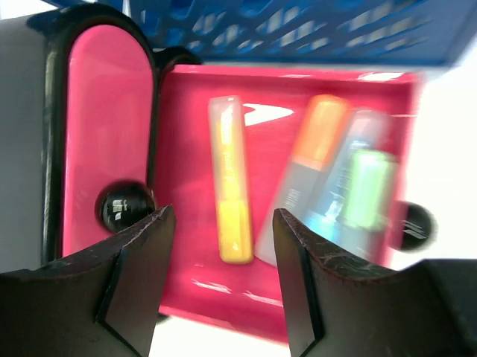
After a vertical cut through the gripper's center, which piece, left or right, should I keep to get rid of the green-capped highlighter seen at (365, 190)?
left
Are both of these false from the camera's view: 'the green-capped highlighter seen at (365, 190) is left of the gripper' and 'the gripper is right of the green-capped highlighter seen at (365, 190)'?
yes
